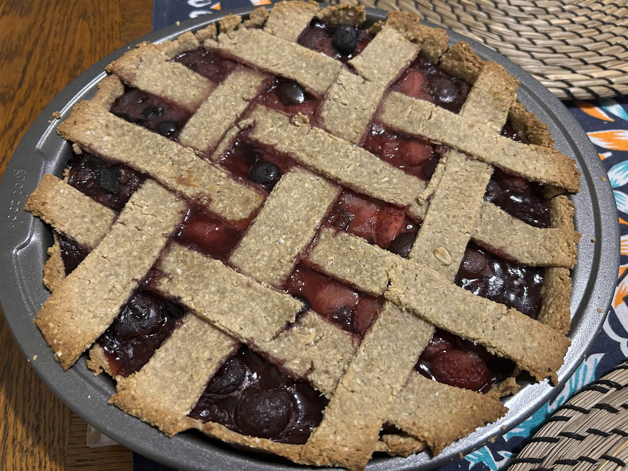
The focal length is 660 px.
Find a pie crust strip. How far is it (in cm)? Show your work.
Pixel: (443, 302)
Opposite edges: (318, 242), (561, 360)
Apparent size = √((561 − 318)² + (360 − 242)²) = 270 px
Real size ≈ 11.8 cm
Distance = focal length × real size / apparent size = 660 × 11.8 / 270 = 28.8 cm
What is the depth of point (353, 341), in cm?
28.4
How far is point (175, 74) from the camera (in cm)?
33.6
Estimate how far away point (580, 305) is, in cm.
30.1
